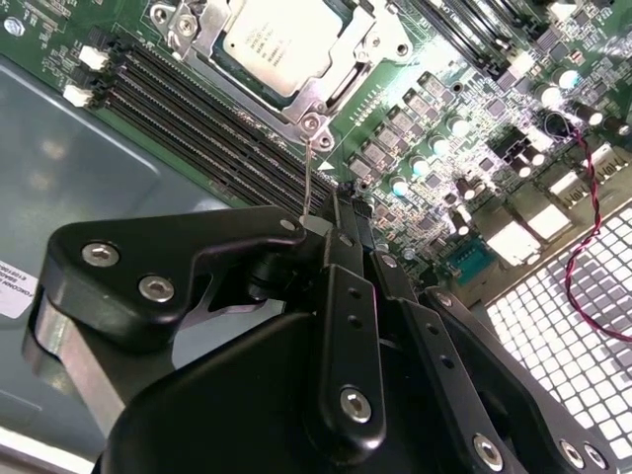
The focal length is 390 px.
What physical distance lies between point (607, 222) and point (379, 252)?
12.2 cm

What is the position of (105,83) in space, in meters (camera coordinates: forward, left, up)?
(0.180, 0.097, 0.070)

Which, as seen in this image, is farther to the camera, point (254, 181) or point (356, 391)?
point (254, 181)

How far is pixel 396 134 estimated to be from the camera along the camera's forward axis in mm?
192

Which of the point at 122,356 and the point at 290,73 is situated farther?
the point at 290,73

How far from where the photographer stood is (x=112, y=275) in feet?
0.23

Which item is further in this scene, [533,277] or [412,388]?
[533,277]

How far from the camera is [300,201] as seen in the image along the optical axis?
0.22 metres

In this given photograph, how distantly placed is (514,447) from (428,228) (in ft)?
0.50

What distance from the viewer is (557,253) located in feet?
0.62

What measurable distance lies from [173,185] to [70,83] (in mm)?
65

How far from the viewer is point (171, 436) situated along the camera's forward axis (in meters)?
0.05

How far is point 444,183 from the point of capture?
21.0cm

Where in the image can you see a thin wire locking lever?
[307, 173]

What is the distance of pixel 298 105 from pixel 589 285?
0.499ft

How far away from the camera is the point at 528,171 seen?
0.631 feet

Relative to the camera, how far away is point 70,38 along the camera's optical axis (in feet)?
0.59

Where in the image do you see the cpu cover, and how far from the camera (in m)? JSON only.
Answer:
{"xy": [341, 74], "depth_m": 0.178}

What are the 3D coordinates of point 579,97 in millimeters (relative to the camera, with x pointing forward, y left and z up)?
(184, -126, 66)
